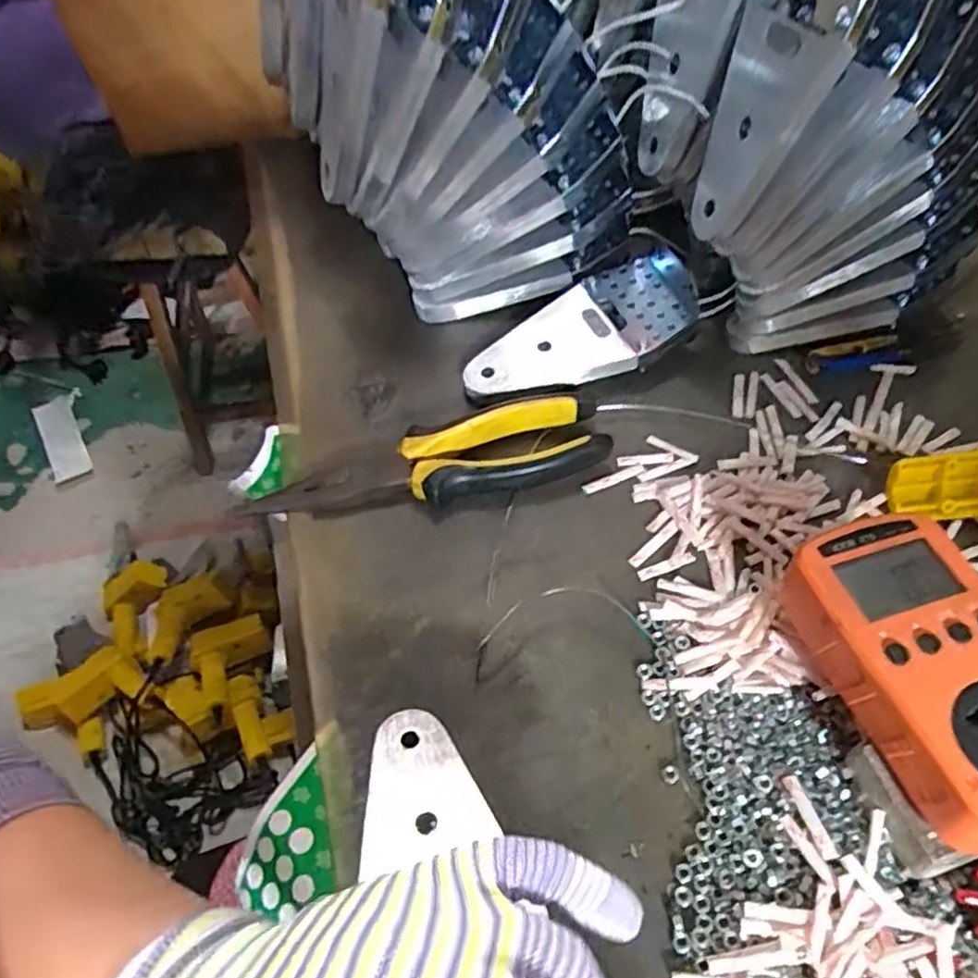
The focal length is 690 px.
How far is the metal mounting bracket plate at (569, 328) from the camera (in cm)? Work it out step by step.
Edges: (463, 388), (695, 288)
Real span across the view: about 14.9 cm
Span in pixels = sqrt((695 - 463)^2 + (388 - 288)^2) = 253 px
Distance from the camera = focal length * real span / span in pixels = 690 * 14.9 / 253 = 40.6 cm
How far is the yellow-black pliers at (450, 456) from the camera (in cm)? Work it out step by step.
Edges: (243, 509), (591, 425)
Real span across the view: about 18.6 cm
Span in pixels = sqrt((591 - 243)^2 + (509 - 425)^2) = 358 px
Distance from the camera = focal length * real span / span in pixels = 690 * 18.6 / 358 = 35.8 cm
